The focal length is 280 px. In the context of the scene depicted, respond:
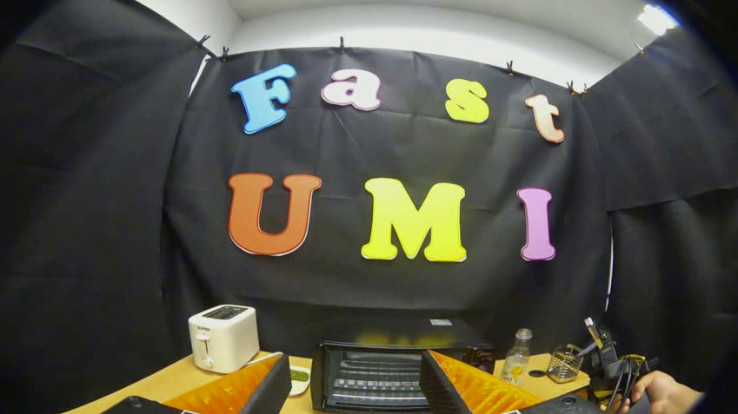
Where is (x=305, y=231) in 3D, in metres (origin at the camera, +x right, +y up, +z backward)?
(-0.191, -0.081, -0.816)

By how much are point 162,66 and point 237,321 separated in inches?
38.77

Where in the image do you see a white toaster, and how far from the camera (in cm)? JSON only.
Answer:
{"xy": [223, 338], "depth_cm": 47.2}

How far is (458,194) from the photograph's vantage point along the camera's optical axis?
87.4cm

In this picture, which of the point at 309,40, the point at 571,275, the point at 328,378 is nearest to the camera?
the point at 328,378

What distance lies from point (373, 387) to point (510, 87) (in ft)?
4.339

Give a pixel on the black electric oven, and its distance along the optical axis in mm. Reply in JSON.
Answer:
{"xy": [372, 377], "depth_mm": 499}

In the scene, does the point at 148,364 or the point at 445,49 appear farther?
the point at 445,49

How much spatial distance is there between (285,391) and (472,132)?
3.326 feet

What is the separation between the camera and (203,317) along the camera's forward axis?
49.4cm

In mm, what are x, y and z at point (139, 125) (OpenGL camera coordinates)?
(-691, 315, -598)

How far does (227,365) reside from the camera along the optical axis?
1.530 feet

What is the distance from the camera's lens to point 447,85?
979 millimetres

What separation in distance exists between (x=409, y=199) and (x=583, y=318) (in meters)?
0.886

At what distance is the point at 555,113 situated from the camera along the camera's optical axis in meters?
0.970

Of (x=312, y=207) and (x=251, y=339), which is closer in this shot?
(x=251, y=339)

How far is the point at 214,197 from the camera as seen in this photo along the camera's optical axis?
2.629 feet

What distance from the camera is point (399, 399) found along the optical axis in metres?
0.405

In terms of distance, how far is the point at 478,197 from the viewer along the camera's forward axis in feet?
2.888
